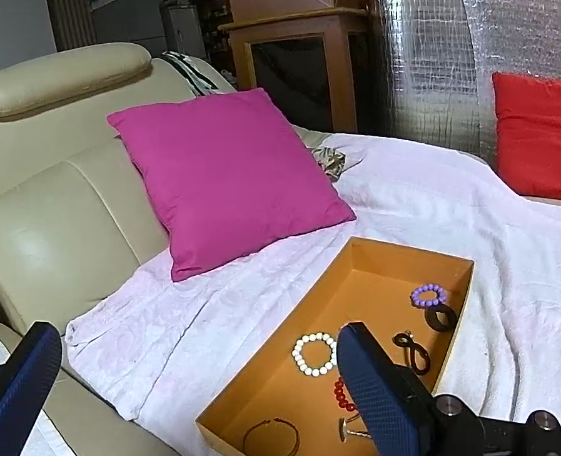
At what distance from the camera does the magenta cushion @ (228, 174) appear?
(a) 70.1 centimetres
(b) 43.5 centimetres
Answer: (a) 70.1 centimetres
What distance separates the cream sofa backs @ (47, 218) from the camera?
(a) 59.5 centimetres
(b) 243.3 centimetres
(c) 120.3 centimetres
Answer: (a) 59.5 centimetres
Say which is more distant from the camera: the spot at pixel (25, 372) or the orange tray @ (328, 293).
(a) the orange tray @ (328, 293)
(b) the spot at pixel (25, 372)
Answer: (a) the orange tray @ (328, 293)
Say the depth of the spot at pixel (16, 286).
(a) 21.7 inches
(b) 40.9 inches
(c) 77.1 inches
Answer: (a) 21.7 inches
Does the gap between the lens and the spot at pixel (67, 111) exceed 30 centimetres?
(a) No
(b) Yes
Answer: (b) Yes
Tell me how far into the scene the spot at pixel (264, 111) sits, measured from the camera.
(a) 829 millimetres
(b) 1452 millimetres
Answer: (a) 829 millimetres
